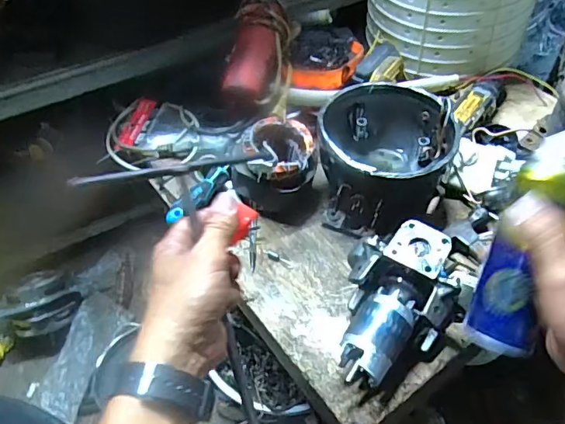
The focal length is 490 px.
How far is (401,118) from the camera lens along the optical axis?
2.348 ft

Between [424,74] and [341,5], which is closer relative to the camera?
[424,74]

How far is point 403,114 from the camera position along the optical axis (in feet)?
2.322

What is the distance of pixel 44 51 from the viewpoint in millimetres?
838

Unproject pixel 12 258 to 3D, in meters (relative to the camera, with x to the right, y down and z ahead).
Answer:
(-0.557, 0.095, 1.004)

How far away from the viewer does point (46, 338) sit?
0.941 m

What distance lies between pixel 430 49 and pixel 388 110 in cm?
19.6

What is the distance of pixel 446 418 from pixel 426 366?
30.2cm

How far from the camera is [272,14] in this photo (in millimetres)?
779

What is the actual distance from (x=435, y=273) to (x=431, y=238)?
4.2cm

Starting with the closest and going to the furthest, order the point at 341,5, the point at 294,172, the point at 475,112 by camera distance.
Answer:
1. the point at 294,172
2. the point at 475,112
3. the point at 341,5

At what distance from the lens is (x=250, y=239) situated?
673 mm

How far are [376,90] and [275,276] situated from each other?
0.983 feet

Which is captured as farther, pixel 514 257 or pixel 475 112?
pixel 475 112

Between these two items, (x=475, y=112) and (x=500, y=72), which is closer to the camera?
(x=475, y=112)

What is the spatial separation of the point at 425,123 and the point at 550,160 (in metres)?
0.358

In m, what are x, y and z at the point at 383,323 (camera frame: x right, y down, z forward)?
(0.105, 0.116, 0.507)

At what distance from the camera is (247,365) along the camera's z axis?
30.89 inches

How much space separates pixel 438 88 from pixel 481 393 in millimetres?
490

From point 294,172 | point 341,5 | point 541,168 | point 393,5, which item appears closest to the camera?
point 541,168

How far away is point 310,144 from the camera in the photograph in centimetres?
66.5

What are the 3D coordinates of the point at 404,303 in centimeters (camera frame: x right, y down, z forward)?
(13.4, 10.0, 53.5)

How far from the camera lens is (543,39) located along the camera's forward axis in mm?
1025
